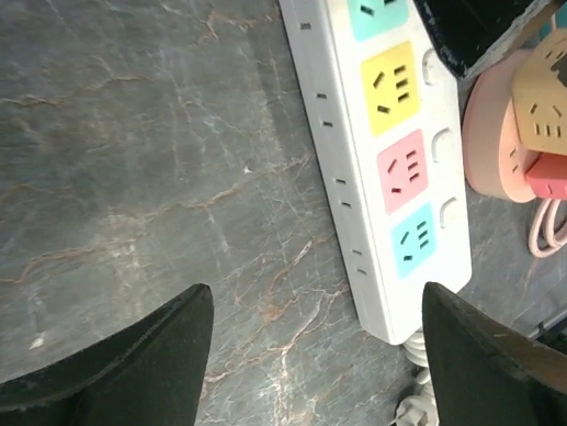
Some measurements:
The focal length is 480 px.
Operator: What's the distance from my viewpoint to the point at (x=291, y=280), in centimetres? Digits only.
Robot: 24.6
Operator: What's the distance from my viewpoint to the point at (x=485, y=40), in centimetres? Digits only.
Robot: 10.6
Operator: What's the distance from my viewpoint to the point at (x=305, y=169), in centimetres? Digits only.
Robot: 23.2
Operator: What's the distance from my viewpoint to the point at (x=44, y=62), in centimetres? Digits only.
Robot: 15.9
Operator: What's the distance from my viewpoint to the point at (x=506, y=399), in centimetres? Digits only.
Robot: 7.6
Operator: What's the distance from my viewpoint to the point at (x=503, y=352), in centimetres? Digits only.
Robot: 8.4
